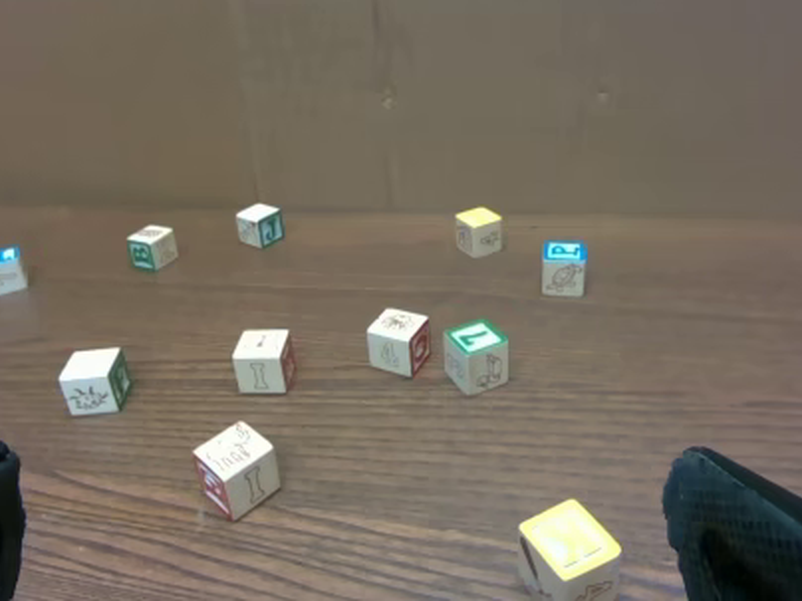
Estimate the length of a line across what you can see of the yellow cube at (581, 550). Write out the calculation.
Actual size ≈ 3.8 cm
Endpoints: (521, 550), (620, 550)
Size in pixels = 620 − 521 = 99 px
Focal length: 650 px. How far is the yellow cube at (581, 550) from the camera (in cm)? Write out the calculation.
Depth = focal length × actual size / size in pixels = 650 × 3.8 / 99 = 24.9 cm
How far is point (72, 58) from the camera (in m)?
0.677
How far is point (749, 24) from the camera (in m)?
0.479
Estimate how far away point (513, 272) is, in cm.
50.9
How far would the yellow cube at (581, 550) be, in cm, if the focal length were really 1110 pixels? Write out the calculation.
Depth = focal length × actual size / size in pixels = 1110 × 3.8 / 99 = 42.6 cm
